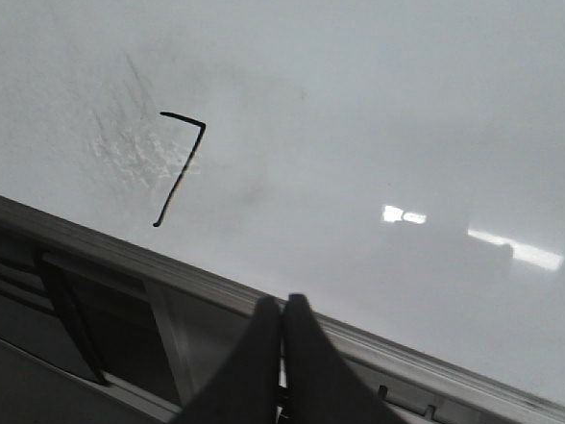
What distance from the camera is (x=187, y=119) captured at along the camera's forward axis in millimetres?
328

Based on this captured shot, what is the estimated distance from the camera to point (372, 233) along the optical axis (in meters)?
0.289

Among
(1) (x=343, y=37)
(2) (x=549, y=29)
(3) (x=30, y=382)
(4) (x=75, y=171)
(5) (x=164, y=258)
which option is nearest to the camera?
(2) (x=549, y=29)

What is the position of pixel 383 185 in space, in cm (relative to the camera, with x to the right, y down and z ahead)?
(6.1, -1.6, 28.5)

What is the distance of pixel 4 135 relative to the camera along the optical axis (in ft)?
1.250

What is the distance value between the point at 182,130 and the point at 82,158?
88 millimetres

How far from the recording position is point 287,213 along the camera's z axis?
12.07 inches

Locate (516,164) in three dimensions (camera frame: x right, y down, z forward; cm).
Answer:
(12.9, -2.6, 26.0)

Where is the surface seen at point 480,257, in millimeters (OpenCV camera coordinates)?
(113, 26, 269)

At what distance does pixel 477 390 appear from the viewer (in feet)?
0.892

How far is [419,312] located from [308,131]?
13.0 centimetres

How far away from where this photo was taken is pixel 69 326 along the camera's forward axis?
1.922 ft

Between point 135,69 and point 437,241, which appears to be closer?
point 437,241

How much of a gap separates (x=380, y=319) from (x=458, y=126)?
0.405ft

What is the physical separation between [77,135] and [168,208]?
3.80 inches

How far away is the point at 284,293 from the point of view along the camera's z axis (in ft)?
1.016

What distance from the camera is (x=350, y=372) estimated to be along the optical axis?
0.081 meters

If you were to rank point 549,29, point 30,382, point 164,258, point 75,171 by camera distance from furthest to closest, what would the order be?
point 30,382
point 75,171
point 164,258
point 549,29

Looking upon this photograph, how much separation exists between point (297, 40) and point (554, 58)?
0.145 m

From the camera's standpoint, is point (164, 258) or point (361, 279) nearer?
point (361, 279)

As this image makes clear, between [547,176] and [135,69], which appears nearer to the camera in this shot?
[547,176]

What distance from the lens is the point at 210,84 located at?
1.051 ft

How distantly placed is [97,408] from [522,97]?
3.767 ft
